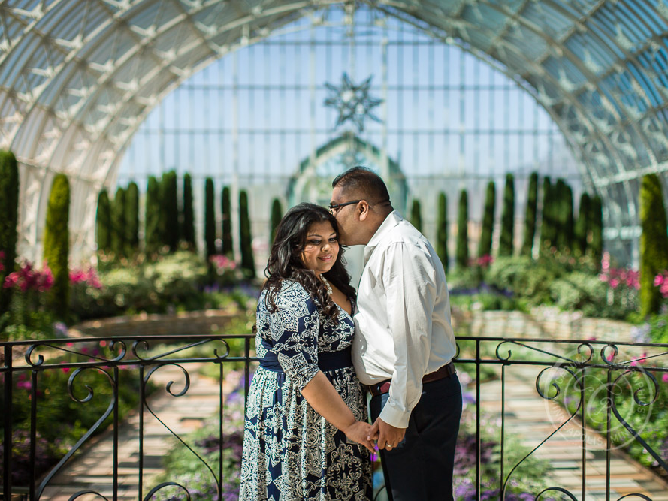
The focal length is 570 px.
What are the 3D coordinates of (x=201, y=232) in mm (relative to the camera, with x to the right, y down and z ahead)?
(-5148, -699, 22079)

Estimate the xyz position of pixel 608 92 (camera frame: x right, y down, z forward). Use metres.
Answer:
(7.55, -4.34, 15.39)

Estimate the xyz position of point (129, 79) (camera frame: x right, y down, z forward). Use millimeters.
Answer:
(-6471, -5405, 18112)

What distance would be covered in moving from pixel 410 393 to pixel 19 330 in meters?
8.26

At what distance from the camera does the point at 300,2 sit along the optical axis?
1839 centimetres

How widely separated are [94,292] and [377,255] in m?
11.1

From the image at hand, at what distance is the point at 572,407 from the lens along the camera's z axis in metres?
6.39

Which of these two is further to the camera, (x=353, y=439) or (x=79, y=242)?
(x=79, y=242)

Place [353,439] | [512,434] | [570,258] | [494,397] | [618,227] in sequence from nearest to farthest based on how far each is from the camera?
1. [353,439]
2. [512,434]
3. [494,397]
4. [570,258]
5. [618,227]

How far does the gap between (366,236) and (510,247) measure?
1611 centimetres

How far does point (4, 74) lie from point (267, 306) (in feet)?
46.4

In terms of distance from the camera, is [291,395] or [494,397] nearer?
[291,395]

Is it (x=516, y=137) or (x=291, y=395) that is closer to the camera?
(x=291, y=395)

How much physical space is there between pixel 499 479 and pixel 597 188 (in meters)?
17.2

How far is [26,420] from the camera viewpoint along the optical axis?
203 inches

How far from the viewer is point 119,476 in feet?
16.0

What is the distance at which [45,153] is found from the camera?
16.0 meters

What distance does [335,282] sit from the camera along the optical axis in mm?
2452

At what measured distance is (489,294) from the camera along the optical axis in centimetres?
1471

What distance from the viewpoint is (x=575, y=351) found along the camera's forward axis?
886cm

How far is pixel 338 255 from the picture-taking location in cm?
236

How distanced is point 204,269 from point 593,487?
1163cm

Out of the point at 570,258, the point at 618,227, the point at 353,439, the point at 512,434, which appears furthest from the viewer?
the point at 618,227
